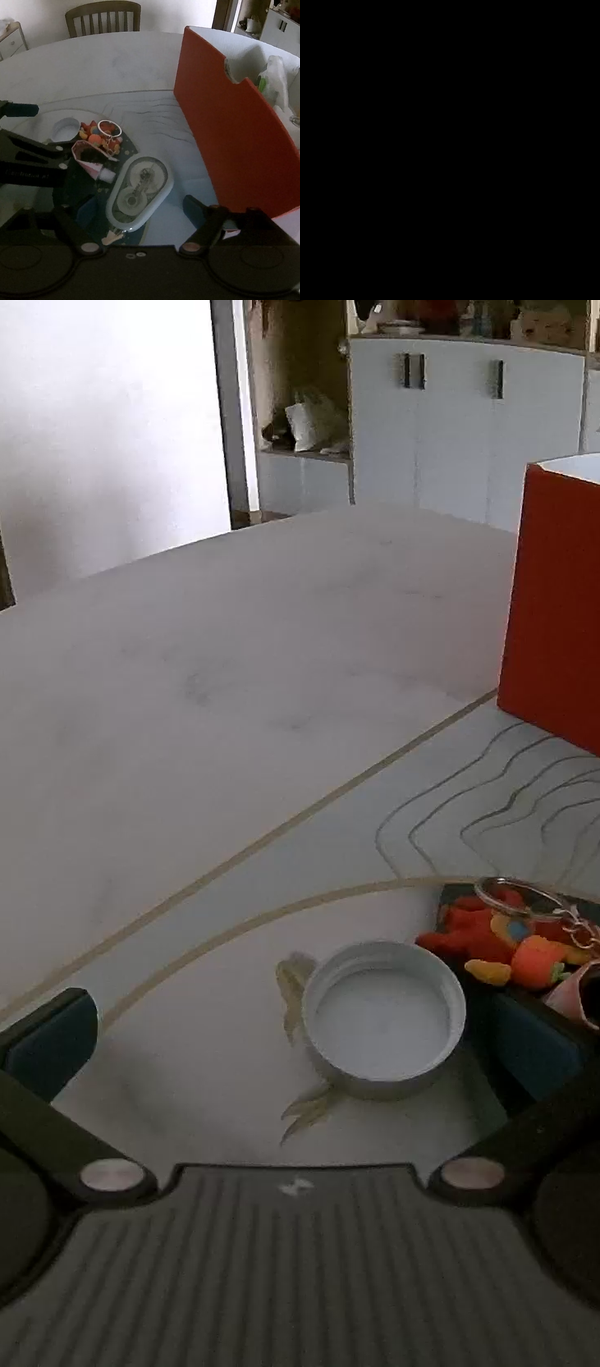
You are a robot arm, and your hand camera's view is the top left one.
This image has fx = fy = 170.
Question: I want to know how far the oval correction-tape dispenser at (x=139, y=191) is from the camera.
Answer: 154mm

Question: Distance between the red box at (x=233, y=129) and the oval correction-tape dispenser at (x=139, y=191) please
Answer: 98mm

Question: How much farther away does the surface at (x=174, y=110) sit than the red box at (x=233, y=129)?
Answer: 105mm

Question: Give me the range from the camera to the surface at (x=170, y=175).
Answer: 162mm

